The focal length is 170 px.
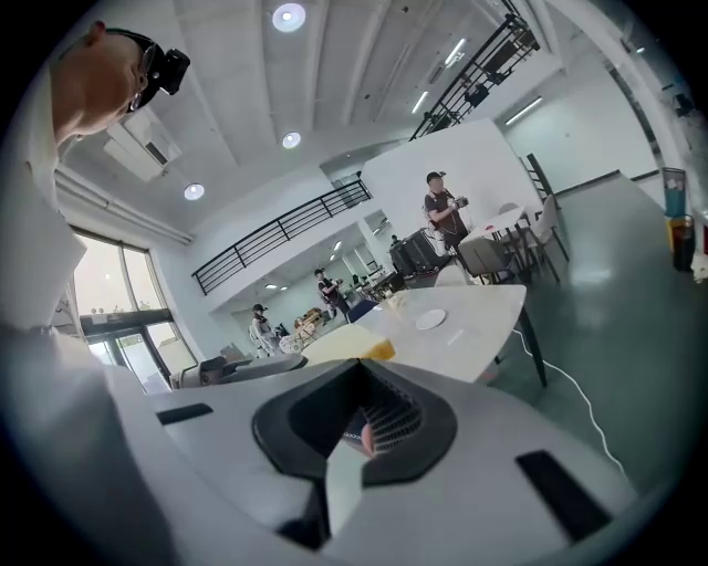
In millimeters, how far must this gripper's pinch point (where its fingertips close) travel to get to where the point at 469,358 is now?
480

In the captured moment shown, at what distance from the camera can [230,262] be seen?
4.092 metres

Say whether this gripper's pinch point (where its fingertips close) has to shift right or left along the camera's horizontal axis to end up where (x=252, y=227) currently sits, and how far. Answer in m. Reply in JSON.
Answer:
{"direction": "left", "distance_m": 3.000}

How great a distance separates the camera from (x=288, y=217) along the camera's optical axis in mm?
4530

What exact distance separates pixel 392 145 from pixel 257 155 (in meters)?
4.536

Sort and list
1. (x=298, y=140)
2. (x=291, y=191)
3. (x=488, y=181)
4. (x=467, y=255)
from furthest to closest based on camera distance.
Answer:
(x=291, y=191), (x=298, y=140), (x=488, y=181), (x=467, y=255)

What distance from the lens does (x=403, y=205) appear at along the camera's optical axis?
4.019 metres

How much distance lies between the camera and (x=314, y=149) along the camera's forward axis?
443.4 centimetres

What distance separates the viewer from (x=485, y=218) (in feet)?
8.205

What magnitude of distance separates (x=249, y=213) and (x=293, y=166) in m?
1.986

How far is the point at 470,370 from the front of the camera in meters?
0.365

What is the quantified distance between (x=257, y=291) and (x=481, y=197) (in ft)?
20.222

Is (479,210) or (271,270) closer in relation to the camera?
(479,210)

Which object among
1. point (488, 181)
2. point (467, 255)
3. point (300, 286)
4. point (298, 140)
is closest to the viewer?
point (467, 255)

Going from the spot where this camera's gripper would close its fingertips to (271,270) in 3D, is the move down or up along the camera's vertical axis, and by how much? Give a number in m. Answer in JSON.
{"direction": "up", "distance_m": 0.369}

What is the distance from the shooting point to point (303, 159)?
4418 mm

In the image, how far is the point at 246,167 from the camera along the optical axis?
154.02 inches

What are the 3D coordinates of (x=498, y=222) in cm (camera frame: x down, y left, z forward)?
(-63.6, -152.2, 142.9)

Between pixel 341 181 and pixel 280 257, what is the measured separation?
10.283 feet

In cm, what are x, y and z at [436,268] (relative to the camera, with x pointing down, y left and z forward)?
(-31.7, -185.3, 368.1)

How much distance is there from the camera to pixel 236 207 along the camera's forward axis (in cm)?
403.9

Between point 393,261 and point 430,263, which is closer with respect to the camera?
point 430,263

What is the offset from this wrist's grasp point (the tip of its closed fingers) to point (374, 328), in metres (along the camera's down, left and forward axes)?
(0.259, -0.122, 0.967)

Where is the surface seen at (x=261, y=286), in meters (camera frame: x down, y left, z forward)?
(0.164, 2.981, 4.803)

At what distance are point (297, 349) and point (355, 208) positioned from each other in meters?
4.257

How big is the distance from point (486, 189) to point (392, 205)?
8.254ft

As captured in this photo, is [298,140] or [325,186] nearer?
[298,140]
